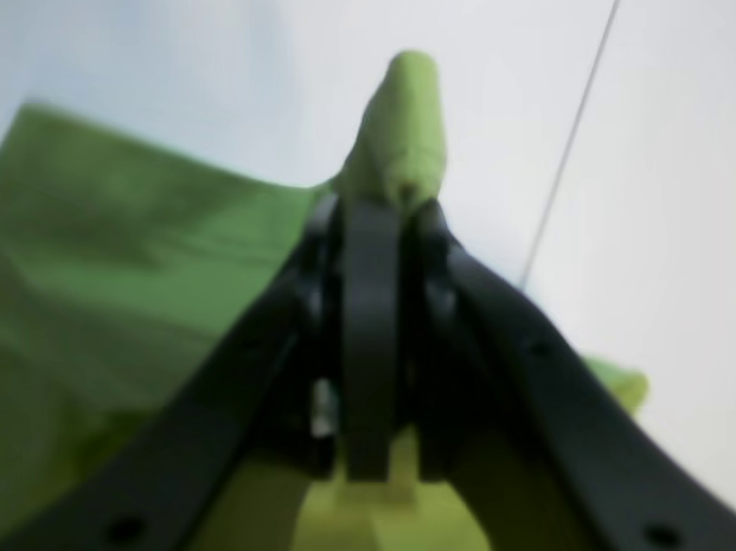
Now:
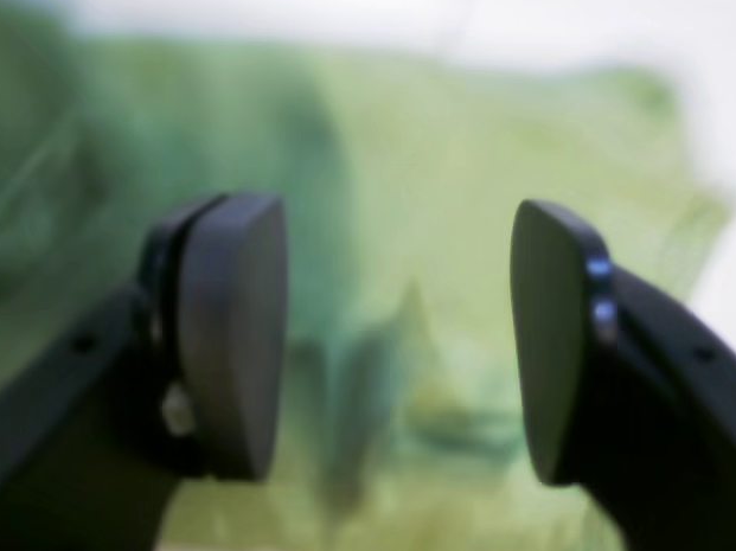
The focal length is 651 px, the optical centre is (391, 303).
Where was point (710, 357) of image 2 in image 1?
on the gripper
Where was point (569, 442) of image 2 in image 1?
on the gripper
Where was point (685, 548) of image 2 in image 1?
on the gripper
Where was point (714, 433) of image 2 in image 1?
on the gripper
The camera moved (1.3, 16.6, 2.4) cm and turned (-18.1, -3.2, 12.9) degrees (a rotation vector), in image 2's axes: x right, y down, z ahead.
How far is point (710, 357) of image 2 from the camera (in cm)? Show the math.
In image 1: it moves with the camera, so can't triangulate
Depth by eye ~ 7.8 cm
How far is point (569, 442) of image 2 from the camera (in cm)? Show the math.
In image 1: it moves with the camera, so can't triangulate
Depth by eye ~ 8.9 cm
